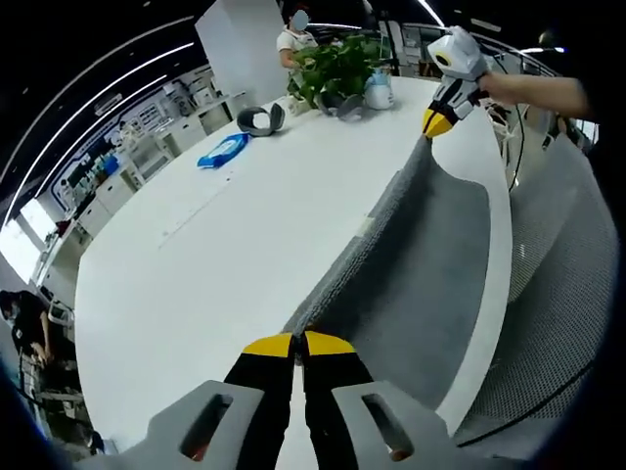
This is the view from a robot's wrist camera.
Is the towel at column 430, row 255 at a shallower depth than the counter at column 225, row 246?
yep
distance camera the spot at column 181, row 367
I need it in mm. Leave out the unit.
199
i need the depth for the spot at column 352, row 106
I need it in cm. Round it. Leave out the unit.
52
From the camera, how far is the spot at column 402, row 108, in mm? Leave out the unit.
594
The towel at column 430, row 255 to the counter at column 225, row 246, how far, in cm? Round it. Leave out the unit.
30
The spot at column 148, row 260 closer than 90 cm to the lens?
yep
